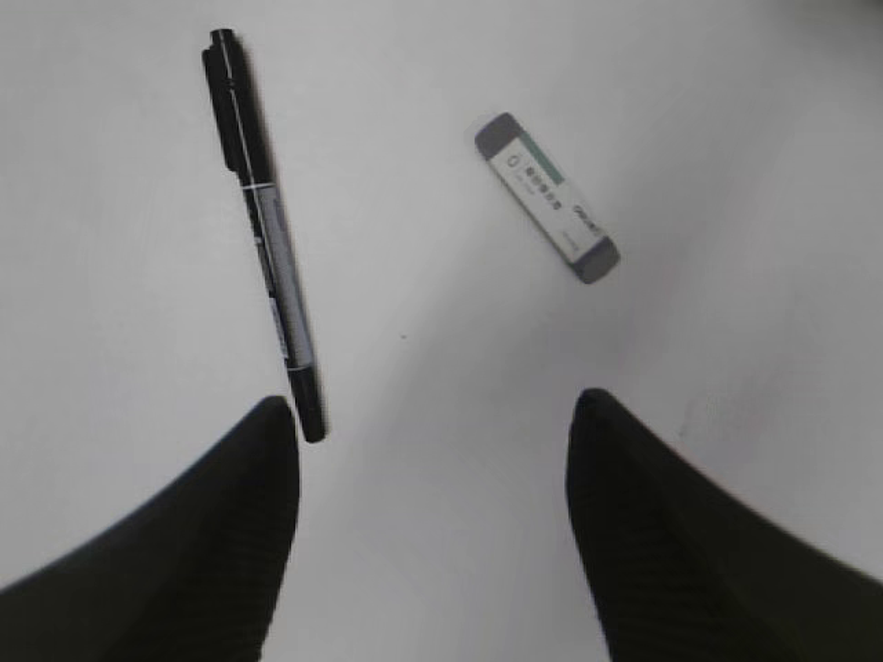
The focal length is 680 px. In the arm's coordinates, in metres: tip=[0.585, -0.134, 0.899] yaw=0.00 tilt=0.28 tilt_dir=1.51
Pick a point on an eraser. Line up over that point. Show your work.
Eraser: at (538, 185)
Going straight down, the gripper lands at: (425, 328)
Error right in the picture ≈ 0.037 m
Error up in the picture ≈ 0.050 m
Picture right, in the arm's axes = (cos(yaw), sin(yaw)) = (cos(0.00), sin(0.00)) = (1.000, 0.000)
Picture up, in the arm's axes = (-sin(yaw), cos(yaw)) = (0.000, 1.000)
Move = error right * picture right + error up * picture up = 0.037 * (1.000, 0.000) + 0.050 * (0.000, 1.000) = (0.037, 0.050) m
Goal = tip + move = (0.585, -0.134) + (0.037, 0.050) = (0.622, -0.084) m
Length of the move = sqrt(0.037^2 + 0.050^2) = 0.062 m
Lined up already (within 0.02 m)? 0.062 >= 0.02, so no
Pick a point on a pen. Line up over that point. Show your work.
Pen: at (246, 157)
Going straight down, the gripper lands at: (425, 328)
Error right in the picture ≈ -0.057 m
Error up in the picture ≈ 0.058 m
Picture right, in the arm's axes = (cos(yaw), sin(yaw)) = (cos(0.00), sin(0.00)) = (1.000, 0.000)
Picture up, in the arm's axes = (-sin(yaw), cos(yaw)) = (0.000, 1.000)
Move = error right * picture right + error up * picture up = -0.057 * (1.000, 0.000) + 0.058 * (0.000, 1.000) = (-0.057, 0.058) m
Goal = tip + move = (0.585, -0.134) + (-0.057, 0.058) = (0.528, -0.076) m
Length of the move = sqrt((-0.057)^2 + 0.058^2) = 0.081 m
Lined up already (within 0.02 m)? 0.081 >= 0.02, so no
